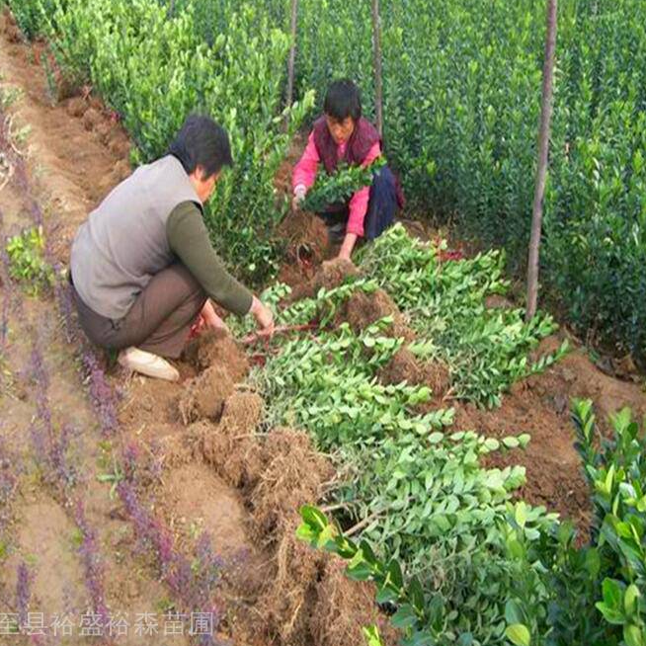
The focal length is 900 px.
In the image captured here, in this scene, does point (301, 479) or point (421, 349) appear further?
point (421, 349)

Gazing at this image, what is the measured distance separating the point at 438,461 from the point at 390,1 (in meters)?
7.21

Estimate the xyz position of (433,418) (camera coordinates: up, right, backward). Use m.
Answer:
(-0.35, 0.41, -3.36)

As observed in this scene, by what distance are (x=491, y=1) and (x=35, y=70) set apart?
4.53 m

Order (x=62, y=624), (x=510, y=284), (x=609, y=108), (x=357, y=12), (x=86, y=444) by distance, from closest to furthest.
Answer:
(x=62, y=624) < (x=86, y=444) < (x=510, y=284) < (x=609, y=108) < (x=357, y=12)

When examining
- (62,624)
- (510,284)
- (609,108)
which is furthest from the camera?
(609,108)

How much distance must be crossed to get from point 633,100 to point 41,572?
474 cm

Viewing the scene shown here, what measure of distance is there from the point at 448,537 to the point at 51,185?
4.10 meters

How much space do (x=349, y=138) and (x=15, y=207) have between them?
2286 mm

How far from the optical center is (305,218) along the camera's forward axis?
16.3 feet

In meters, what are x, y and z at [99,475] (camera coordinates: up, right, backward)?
(-0.57, -0.84, -3.39)

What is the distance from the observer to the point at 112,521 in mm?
3218

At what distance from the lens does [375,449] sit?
3207 millimetres

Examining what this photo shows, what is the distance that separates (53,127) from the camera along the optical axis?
713 centimetres

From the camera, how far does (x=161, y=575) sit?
295 cm

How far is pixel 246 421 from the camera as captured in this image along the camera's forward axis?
11.1ft

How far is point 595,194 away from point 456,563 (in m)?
2.38

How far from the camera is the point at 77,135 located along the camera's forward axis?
6924mm

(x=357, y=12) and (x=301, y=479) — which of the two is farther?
(x=357, y=12)

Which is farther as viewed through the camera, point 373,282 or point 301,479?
point 373,282

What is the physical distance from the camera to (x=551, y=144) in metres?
4.97

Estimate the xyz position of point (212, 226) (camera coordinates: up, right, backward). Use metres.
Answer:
(0.49, -0.56, -4.62)

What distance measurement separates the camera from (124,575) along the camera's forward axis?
3.00 m
